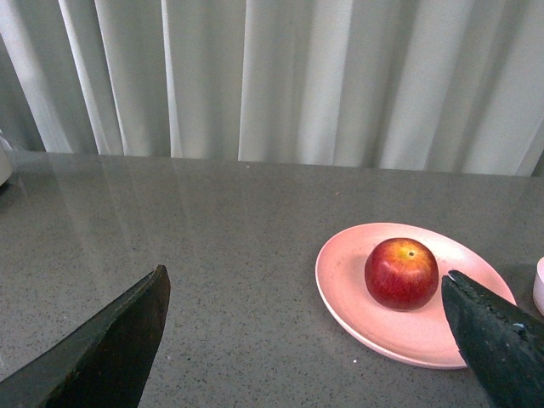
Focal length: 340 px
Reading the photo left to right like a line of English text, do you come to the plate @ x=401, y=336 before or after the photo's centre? After
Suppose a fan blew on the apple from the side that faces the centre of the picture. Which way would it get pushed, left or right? Right
